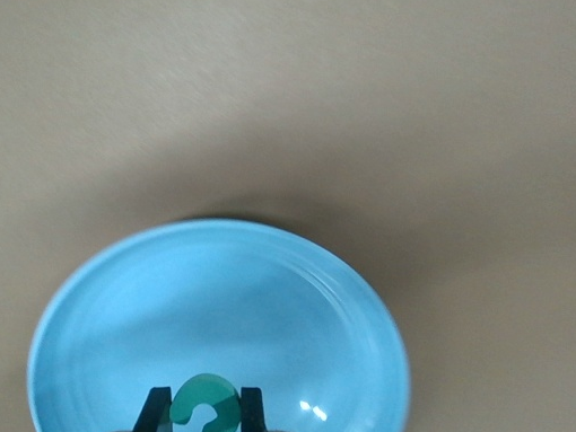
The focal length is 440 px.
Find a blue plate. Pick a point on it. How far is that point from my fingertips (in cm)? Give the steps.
Where the fingertips would meet: pixel (204, 412), depth: about 16.4 cm
Blue plate: pixel (242, 301), depth: about 23.0 cm
Forward = object depth - fingertip depth = 23.0 - 16.4 = 6.6 cm
Right of the fingertips: about 1.6 cm
Down from the fingertips: about -3.4 cm
Total distance = sqrt(forward^2 + right^2 + down^2) = sqrt(6.6^2 + 1.6^2 + (-3.4)^2) = 7.6 cm
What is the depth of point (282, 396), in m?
0.246
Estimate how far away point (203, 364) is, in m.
0.240
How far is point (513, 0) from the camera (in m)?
0.198
